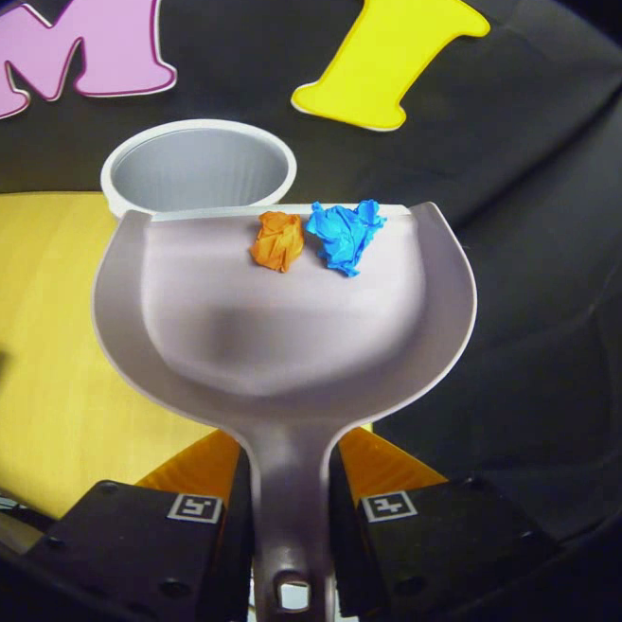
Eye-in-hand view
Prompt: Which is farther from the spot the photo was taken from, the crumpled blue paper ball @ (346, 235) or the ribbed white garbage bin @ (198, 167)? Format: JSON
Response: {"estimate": "ribbed white garbage bin"}

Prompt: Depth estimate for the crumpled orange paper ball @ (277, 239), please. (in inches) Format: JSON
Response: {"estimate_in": 7.0}

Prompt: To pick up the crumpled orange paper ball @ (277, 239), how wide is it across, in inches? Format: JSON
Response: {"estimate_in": 1.2}

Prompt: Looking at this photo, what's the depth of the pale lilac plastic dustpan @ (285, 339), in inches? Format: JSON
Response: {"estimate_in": 6.6}

